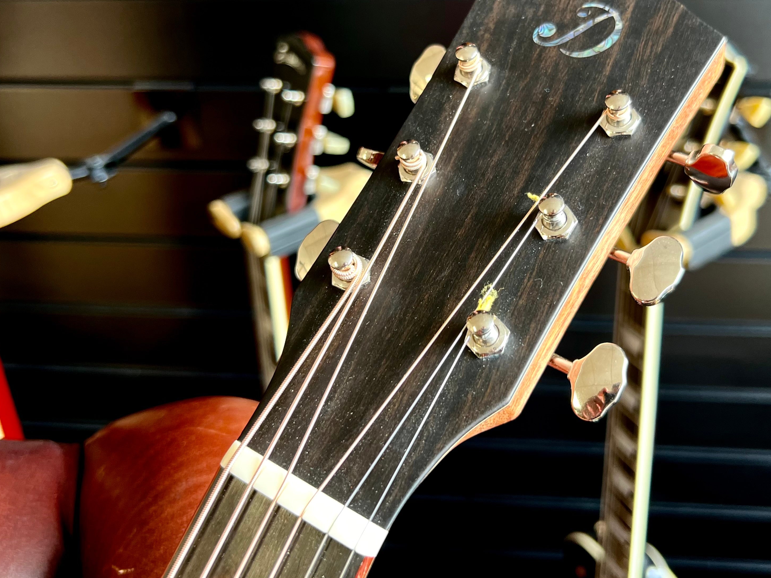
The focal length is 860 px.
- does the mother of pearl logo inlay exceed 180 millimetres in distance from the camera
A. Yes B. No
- A
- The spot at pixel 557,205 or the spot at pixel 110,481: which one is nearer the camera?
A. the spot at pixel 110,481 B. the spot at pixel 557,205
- B
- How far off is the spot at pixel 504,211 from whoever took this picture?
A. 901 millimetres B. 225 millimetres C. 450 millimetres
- B
